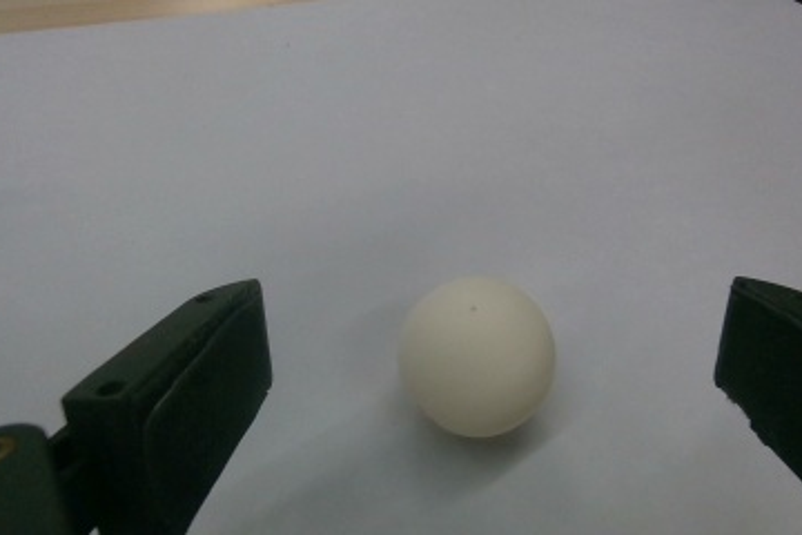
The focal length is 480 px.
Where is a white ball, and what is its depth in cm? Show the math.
Location: (477, 342)
Endpoints: (476, 277), (476, 435)
Apparent size = 435 − 277 = 158 px
Real size ≈ 3.7 cm
Distance from the camera = focal length × real size / apparent size = 480 × 3.7 / 158 = 11.2 cm
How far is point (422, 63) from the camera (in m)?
0.253
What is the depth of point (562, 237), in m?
0.183
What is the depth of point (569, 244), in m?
0.181
